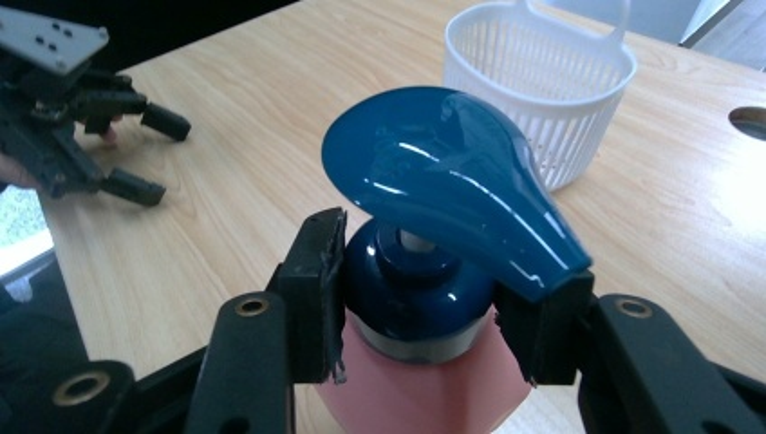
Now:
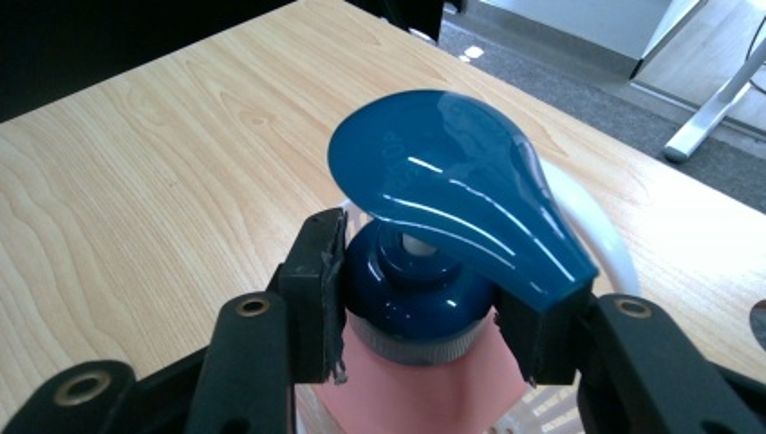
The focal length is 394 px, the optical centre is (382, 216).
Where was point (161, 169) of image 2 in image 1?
[314, 57]
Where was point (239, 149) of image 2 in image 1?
[365, 46]
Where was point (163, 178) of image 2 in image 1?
[317, 61]
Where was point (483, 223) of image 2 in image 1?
moved
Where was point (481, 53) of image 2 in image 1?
hidden
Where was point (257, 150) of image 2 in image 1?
[378, 46]
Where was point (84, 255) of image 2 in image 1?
[276, 97]
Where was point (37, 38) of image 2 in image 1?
[172, 19]
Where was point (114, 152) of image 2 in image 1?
[280, 50]
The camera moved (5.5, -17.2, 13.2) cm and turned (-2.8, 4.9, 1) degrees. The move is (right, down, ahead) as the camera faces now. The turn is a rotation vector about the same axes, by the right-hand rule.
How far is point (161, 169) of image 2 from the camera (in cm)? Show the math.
Same point in image 1: (314, 57)
Lens distortion: small
Corrected for the turn = (314, 57) rotated by (2.8, -4.9, -1) degrees = (274, 32)
Parallax in y = 32 - 169 = -137 px
Pixels from centre = 32 - 216 = -184 px
Depth = (focal length × move down - pixels from centre × move ahead) / parallax = (394 × (-17.2) - (-184) × 13.2) / (-137) = (-6776.8 - (-2428.8)) / (-137) = -4348 / (-137) = 31.7 cm
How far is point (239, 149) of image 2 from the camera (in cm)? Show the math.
Same point in image 1: (365, 46)
Lens distortion: small
Corrected for the turn = (365, 46) rotated by (2.8, -4.9, -1) degrees = (327, 22)
Parallax in y = 22 - 149 = -127 px
Pixels from centre = 22 - 216 = -194 px
Depth = (focal length × move down - pixels from centre × move ahead) / parallax = (394 × (-17.2) - (-194) × 13.2) / (-127) = (-6776.8 - (-2560.8)) / (-127) = -4216 / (-127) = 33.2 cm
